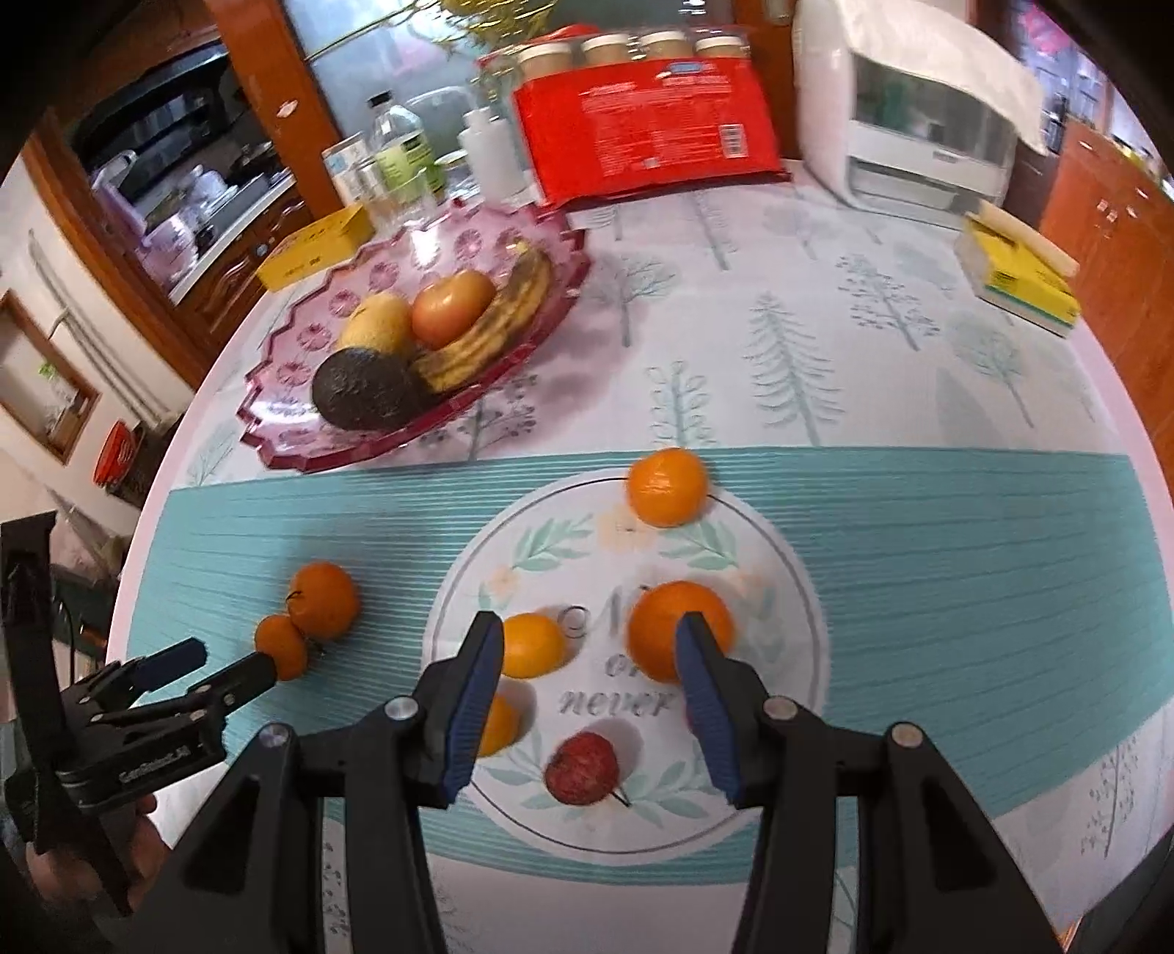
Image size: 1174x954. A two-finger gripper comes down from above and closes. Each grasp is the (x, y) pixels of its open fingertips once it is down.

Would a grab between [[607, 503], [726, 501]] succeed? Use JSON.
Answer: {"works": true}

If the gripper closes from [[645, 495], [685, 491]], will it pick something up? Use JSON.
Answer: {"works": false, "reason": "too_narrow"}

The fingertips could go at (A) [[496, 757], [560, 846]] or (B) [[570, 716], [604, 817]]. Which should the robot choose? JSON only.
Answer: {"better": "B", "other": "misses"}

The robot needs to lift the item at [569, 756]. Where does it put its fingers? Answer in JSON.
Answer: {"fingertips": [[554, 722], [619, 814]]}

